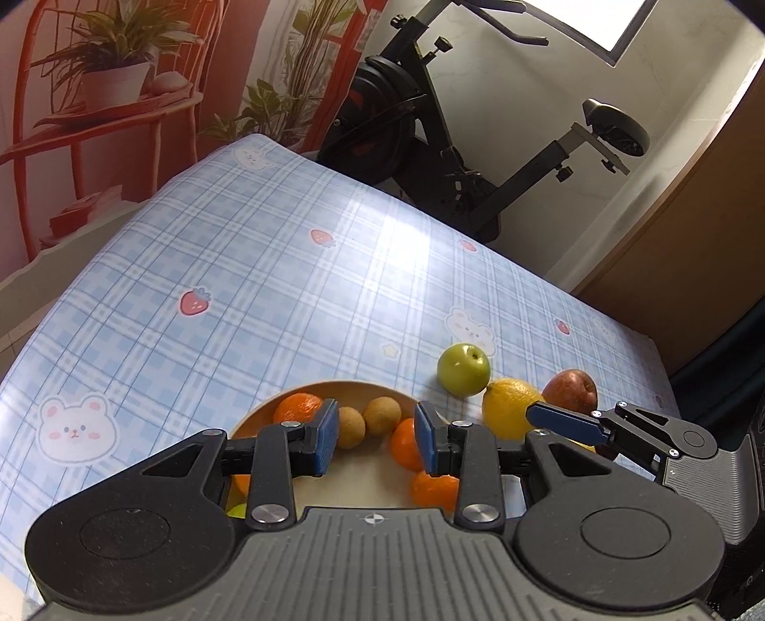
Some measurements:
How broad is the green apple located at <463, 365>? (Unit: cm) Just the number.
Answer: 4.6
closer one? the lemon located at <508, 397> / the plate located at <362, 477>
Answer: plate
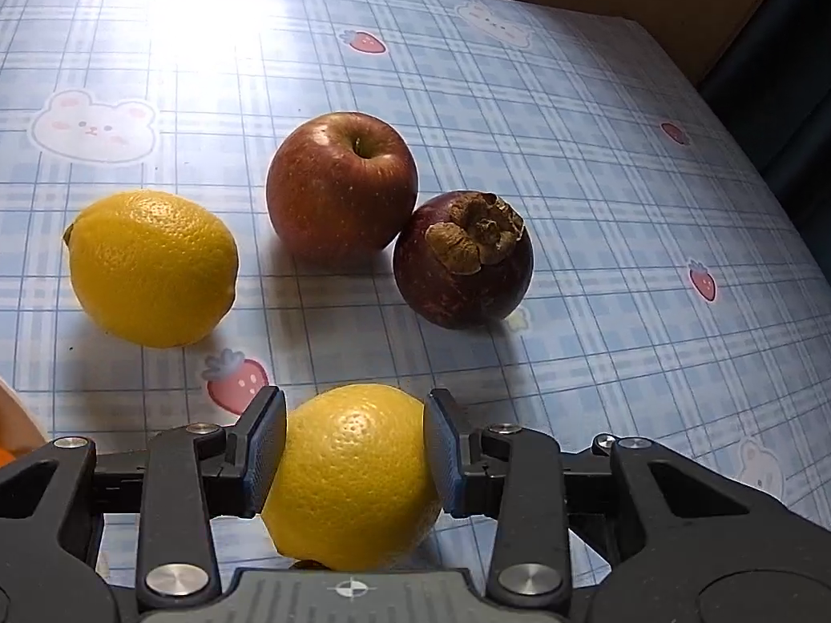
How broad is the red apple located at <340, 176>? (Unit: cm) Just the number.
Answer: 6.2
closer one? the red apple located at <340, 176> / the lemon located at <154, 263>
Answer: lemon
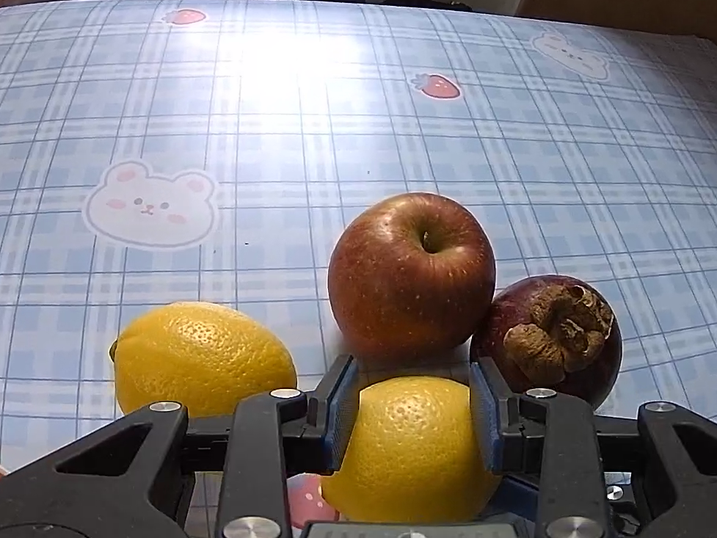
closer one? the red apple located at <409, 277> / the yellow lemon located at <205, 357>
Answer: yellow lemon
